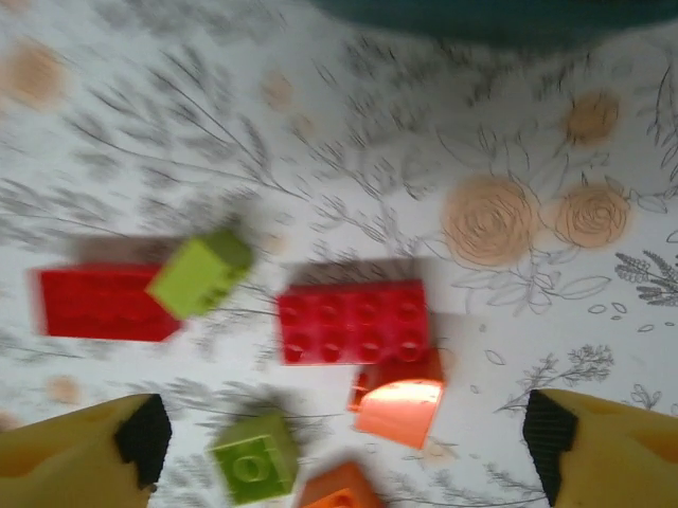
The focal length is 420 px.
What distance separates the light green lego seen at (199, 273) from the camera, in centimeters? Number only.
16.6
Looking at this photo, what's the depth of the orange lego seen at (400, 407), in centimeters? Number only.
16.2
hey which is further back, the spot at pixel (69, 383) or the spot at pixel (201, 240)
spot at pixel (69, 383)
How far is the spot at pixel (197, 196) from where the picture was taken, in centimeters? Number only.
19.2
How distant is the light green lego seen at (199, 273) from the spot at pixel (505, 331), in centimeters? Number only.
13.3
